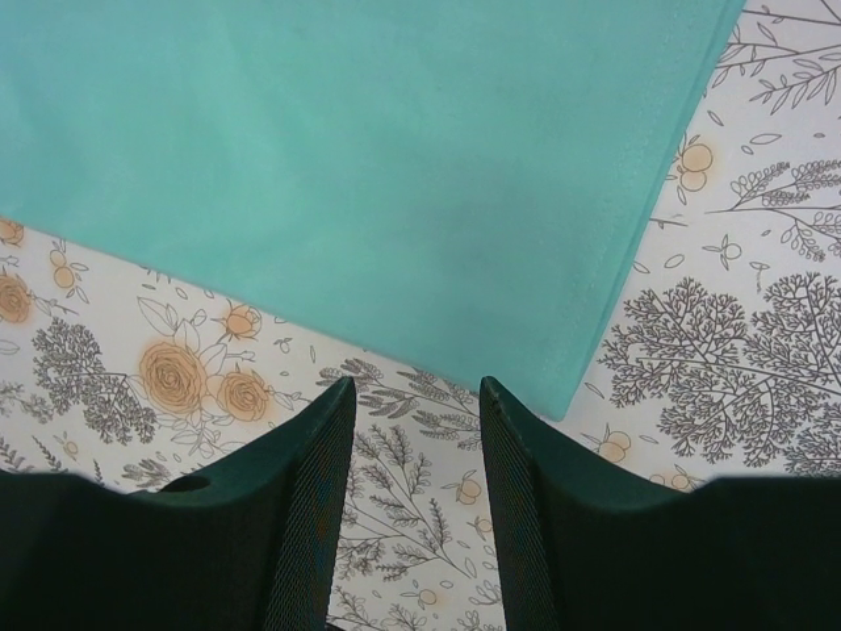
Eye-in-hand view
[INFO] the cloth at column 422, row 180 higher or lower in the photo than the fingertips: higher
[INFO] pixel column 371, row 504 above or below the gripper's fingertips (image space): below
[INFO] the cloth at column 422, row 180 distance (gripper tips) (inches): 4
